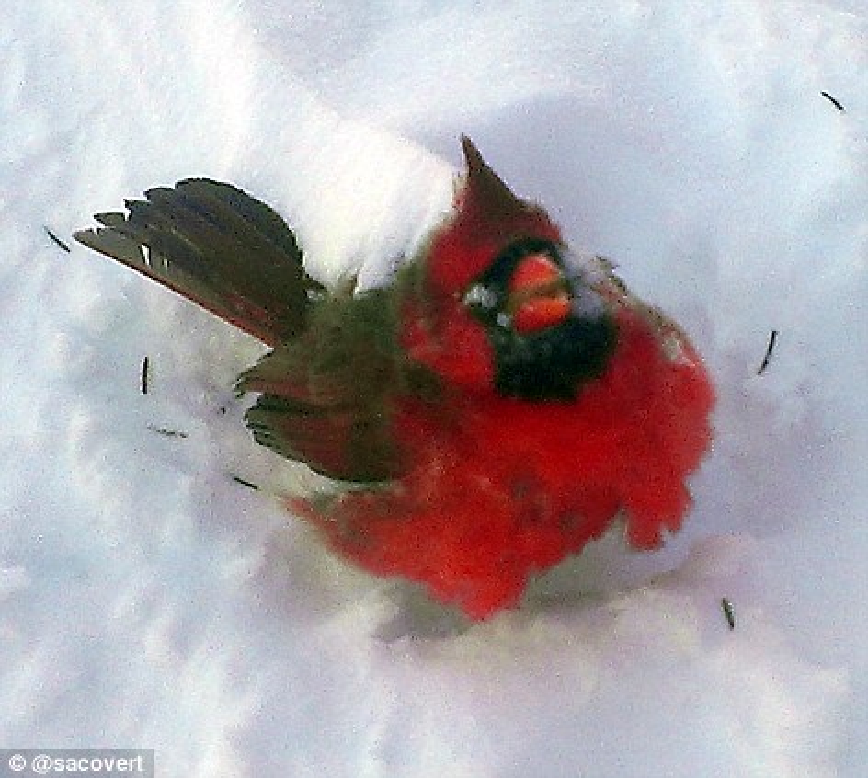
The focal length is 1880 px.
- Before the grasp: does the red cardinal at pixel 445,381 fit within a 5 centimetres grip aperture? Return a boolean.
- False
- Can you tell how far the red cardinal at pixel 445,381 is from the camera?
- Somewhere near 456 millimetres.
